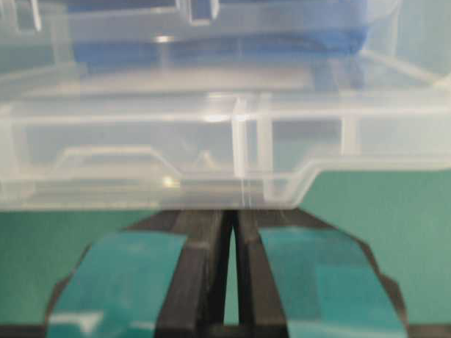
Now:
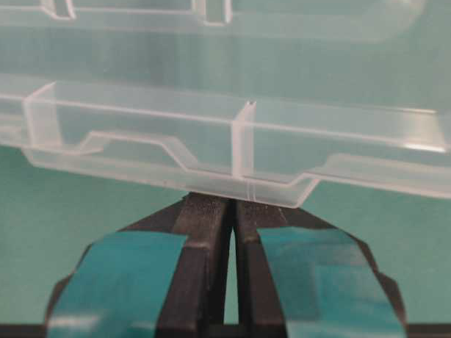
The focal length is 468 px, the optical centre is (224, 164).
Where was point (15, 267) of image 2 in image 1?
out of view
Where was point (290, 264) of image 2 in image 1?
on the gripper
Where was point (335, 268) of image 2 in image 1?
on the gripper
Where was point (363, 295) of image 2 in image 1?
on the gripper
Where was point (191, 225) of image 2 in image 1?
on the gripper
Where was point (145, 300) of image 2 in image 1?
on the gripper
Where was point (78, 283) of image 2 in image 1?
on the gripper
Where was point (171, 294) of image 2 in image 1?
on the gripper
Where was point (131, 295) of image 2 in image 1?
on the gripper
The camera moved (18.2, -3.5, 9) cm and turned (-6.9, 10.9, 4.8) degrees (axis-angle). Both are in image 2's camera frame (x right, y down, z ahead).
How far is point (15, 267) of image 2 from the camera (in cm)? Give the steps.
Same point in image 1: out of view, so can't triangulate
Depth by eye ≈ 21.6 cm
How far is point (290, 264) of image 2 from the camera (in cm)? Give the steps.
Same point in image 1: it moves with the camera, so can't triangulate
Depth by eye ≈ 7.9 cm
